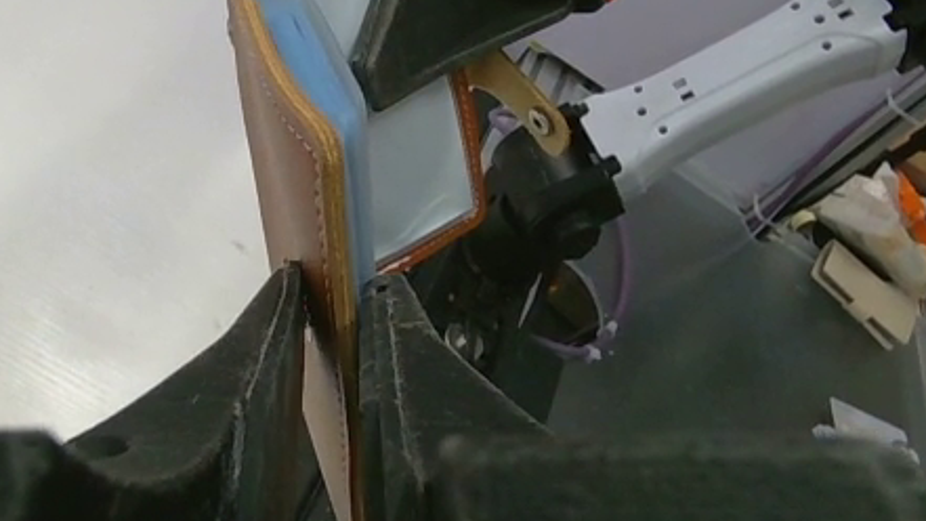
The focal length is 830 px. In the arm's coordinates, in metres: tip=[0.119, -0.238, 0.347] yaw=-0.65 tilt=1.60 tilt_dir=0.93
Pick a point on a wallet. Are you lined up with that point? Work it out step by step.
Wallet: at (343, 169)
Where the gripper would land if lowered vertically: (348, 292)
Gap right in the image ≈ -0.011 m
Gap up in the image ≈ 0.006 m
Image right, in the arm's axes = (cos(yaw), sin(yaw)) = (cos(-0.65), sin(-0.65)) = (0.796, -0.605)
Image up, in the arm's axes = (-sin(yaw), cos(yaw)) = (0.605, 0.796)
Move = gap right · image right + gap up · image up = -0.011 · (0.796, -0.605) + 0.006 · (0.605, 0.796) = (-0.005, 0.011) m
New position = tip + move = (0.119, -0.238) + (-0.005, 0.011) = (0.114, -0.227) m
Length of the move = √((-0.005)² + 0.011²) = 0.012 m
Lined up (within 0.02 m)? 0.012 < 0.02, so yes
